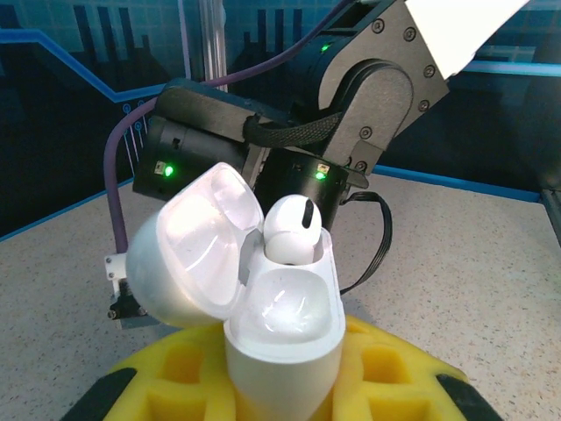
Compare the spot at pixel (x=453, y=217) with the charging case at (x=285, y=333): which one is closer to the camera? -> charging case at (x=285, y=333)
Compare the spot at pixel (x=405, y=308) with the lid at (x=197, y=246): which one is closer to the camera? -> lid at (x=197, y=246)
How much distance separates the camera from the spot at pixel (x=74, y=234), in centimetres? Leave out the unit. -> 49.1
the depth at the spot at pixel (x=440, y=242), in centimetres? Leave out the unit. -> 47.7
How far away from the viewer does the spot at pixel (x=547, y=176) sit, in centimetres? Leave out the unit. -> 62.6
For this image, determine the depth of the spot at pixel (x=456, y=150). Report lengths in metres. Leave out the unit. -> 0.678
